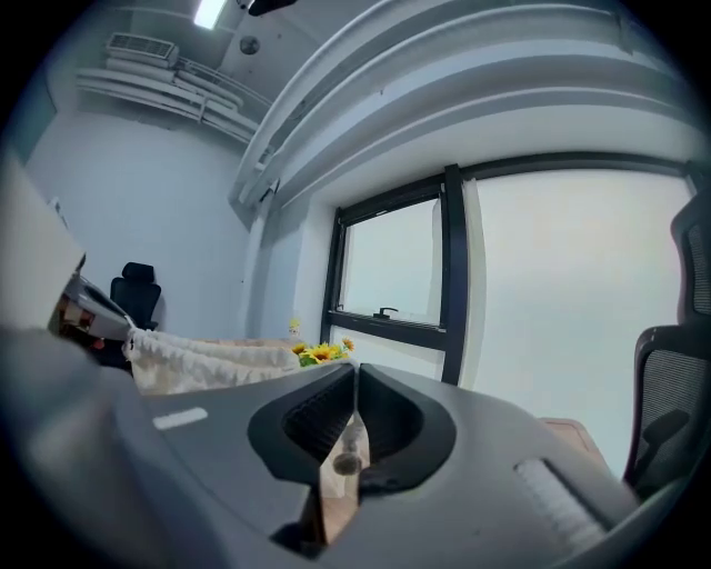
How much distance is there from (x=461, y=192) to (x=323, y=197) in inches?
37.01

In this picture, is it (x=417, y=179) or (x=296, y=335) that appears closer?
(x=417, y=179)

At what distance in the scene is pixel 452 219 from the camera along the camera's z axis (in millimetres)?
699

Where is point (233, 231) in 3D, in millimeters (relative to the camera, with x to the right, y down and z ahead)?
(-1422, -572, 1635)

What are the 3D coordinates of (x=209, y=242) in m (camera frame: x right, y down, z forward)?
(-1.595, -0.416, 1.438)

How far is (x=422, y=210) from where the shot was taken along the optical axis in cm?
89.1

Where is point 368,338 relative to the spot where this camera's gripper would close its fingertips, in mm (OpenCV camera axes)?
(78, 310, 921)

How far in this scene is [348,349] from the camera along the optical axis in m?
0.401

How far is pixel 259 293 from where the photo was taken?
1570 millimetres

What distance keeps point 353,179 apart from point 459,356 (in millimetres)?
1114

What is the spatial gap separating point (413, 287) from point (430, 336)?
11.25 inches

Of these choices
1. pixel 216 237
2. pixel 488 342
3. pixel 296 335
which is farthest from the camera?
pixel 216 237

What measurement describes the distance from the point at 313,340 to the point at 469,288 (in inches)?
41.44

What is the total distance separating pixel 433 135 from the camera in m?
0.557

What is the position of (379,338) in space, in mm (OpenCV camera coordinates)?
(135, 345, 974)

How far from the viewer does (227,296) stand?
5.165 feet

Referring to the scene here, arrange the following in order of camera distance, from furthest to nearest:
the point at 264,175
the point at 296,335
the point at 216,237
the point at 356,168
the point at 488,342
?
the point at 216,237 → the point at 264,175 → the point at 296,335 → the point at 356,168 → the point at 488,342

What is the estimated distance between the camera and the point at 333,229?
1.323 meters

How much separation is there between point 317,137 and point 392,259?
2.910ft

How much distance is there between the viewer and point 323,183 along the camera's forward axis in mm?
1091

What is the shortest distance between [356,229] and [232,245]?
1.456 meters

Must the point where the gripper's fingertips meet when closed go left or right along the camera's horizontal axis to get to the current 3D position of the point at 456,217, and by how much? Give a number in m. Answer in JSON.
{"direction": "right", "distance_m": 0.471}

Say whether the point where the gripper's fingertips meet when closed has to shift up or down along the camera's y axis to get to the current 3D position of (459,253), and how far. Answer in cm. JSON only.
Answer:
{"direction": "up", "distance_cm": 17.3}

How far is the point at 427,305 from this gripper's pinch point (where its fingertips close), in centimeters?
82.9

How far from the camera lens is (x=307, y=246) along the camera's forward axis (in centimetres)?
115.5

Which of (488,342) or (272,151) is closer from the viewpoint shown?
(488,342)

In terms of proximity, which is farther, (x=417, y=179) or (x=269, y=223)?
(x=269, y=223)
